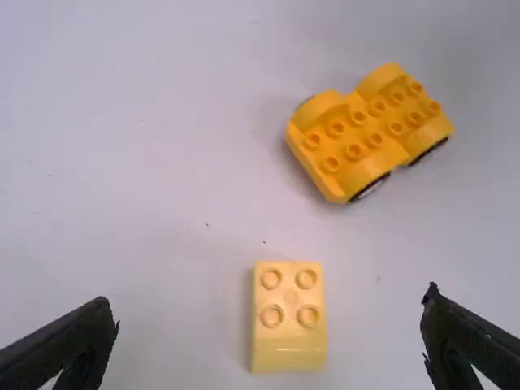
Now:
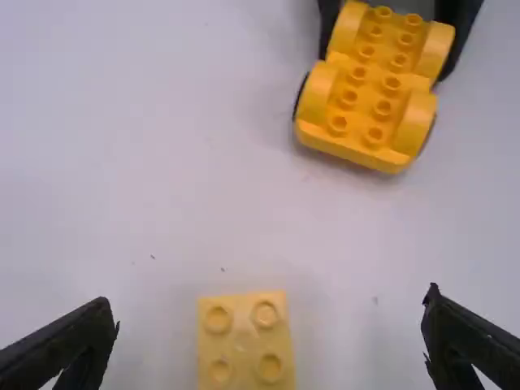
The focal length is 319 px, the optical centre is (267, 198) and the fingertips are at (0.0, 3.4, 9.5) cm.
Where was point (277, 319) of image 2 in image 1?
[315, 283]
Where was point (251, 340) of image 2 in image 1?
[295, 295]
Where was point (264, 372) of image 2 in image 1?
[305, 319]
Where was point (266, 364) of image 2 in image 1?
[306, 314]
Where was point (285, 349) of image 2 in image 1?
[321, 305]
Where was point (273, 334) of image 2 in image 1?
[312, 293]
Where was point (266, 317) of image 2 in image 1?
[306, 280]
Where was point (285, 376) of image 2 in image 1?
[320, 324]
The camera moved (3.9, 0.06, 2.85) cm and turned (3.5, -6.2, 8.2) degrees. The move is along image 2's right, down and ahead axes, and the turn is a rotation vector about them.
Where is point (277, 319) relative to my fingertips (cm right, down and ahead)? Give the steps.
Same point in image 1: (315, 283)
Lens distortion: small
Without the rotation = (315, 283) rotated by (-3.5, 6.2, -8.2) degrees = (366, 296)
Shift in x = 366 - 277 = 89 px
Pixels from centre = 366 - 267 = 99 px
Depth = (focal length · move right - pixels from centre · move ahead) / shift = (319 · 3.9 - 99 · 2.85) / 89 = (1244.1 - 282.15) / 89 = 961.95 / 89 = 10.8 cm
Right of the camera = (x - centre x) · depth / focal length = (277 - 267) · 10.8 / 319 = 0.3 cm
Down from the camera = (y - centre y) · depth / focal length = (319 - 198) · 10.8 / 319 = 4.1 cm
Offset = (right, down, depth) - fingertips = (0.3, 4.1, 10.8) - (0.0, 3.4, 9.5) = (0.3, 0.7, 1.3) cm
Would closing now pinch that exact spot? maybe
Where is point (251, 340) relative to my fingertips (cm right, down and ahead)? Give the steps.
Same point in image 1: (295, 295)
Lens distortion: small
Without the rotation = (295, 295) rotated by (-3.5, 6.2, -8.2) degrees = (347, 311)
Shift in x = 347 - 251 = 96 px
Pixels from centre = 347 - 267 = 80 px
Depth = (focal length · move right - pixels from centre · move ahead) / shift = (319 · 3.9 - 80 · 2.85) / 96 = (1244.1 - 228) / 96 = 1016.1 / 96 = 10.6 cm
Right of the camera = (x - centre x) · depth / focal length = (251 - 267) · 10.6 / 319 = -0.5 cm
Down from the camera = (y - centre y) · depth / focal length = (340 - 198) · 10.6 / 319 = 4.7 cm
Offset = (right, down, depth) - fingertips = (-0.5, 4.7, 10.6) - (0.0, 3.4, 9.5) = (-0.5, 1.3, 1.1) cm
Would closing now pinch that exact spot? maybe
